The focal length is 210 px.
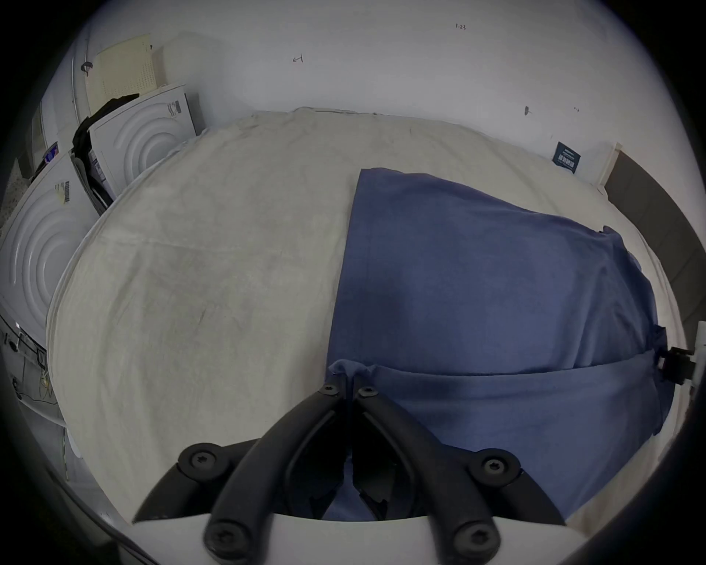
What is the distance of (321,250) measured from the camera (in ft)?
0.527

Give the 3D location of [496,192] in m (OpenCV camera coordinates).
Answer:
(0.201, -0.128, 0.231)

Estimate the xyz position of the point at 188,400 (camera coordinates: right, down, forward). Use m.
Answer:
(-0.105, 0.074, 0.092)

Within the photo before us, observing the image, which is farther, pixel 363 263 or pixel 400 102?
pixel 400 102

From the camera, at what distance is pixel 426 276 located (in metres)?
0.172

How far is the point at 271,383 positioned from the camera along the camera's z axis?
0.341 feet

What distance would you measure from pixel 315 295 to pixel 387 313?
2.18 inches

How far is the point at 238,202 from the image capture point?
0.208m

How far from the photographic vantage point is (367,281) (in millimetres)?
168

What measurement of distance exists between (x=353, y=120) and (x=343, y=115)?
12.6 centimetres

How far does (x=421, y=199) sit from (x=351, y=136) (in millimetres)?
239

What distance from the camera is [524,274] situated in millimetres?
174

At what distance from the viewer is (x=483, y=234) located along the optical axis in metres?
0.202

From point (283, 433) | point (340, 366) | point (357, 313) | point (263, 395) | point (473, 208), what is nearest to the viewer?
point (283, 433)

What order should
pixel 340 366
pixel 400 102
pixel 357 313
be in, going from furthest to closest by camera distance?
pixel 400 102, pixel 357 313, pixel 340 366

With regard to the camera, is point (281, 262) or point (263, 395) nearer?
point (263, 395)

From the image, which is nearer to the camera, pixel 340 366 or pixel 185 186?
pixel 340 366

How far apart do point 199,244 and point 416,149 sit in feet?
1.163

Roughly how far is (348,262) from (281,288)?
0.054 m

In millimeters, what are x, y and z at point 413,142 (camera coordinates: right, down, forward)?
(117, -277, 340)

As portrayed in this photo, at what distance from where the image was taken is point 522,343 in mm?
137

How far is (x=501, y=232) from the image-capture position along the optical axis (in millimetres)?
204

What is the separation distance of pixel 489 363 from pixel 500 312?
48mm
